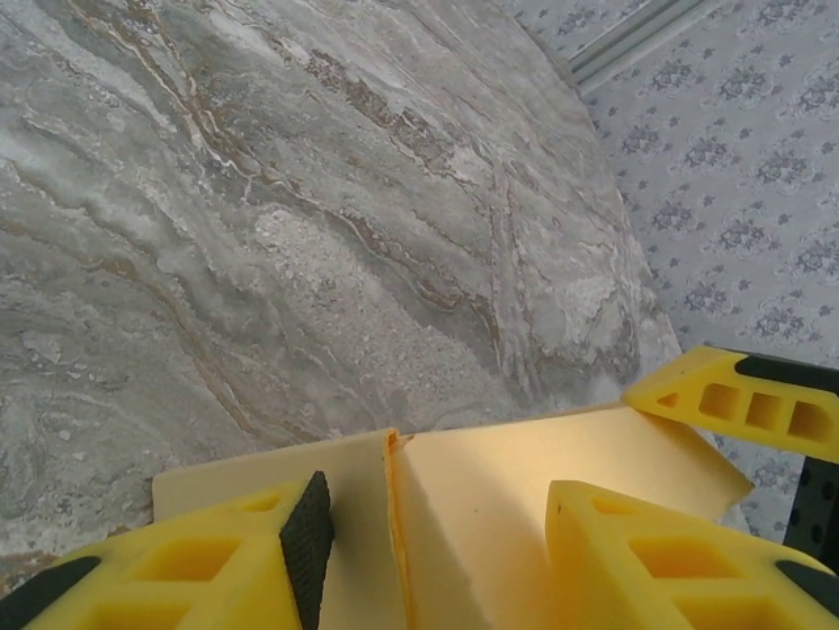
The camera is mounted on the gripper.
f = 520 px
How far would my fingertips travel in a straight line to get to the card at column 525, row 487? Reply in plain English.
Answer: Straight-line range from the fingertips to the card at column 525, row 487: 2.3cm.
